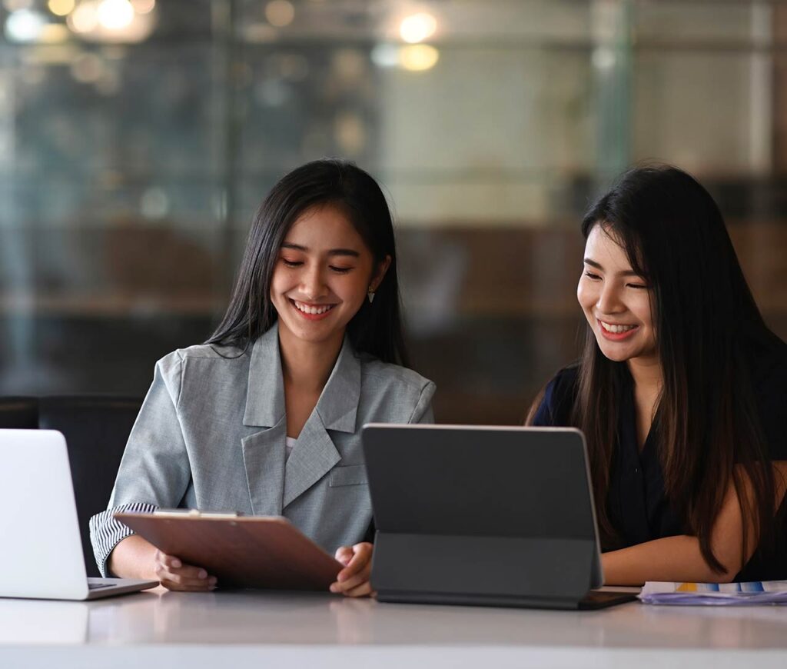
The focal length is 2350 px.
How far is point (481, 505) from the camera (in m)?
2.632
